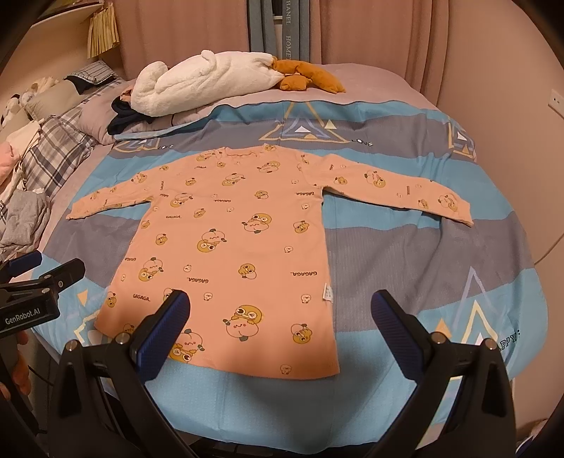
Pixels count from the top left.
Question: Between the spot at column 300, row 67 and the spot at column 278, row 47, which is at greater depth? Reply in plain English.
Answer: The spot at column 278, row 47 is farther.

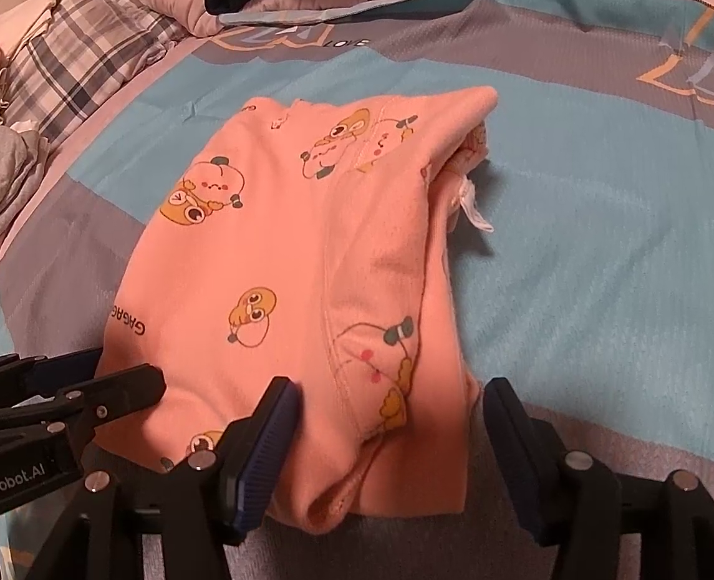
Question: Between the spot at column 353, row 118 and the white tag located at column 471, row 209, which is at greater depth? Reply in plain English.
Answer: The spot at column 353, row 118 is farther.

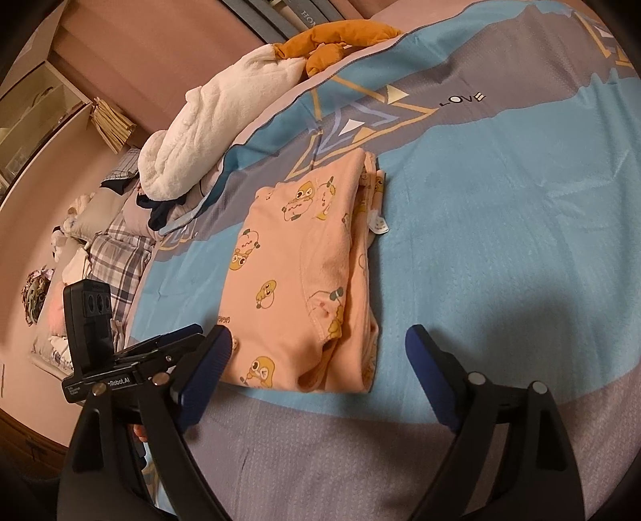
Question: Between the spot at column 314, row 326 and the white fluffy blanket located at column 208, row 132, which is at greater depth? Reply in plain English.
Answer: The white fluffy blanket located at column 208, row 132 is farther.

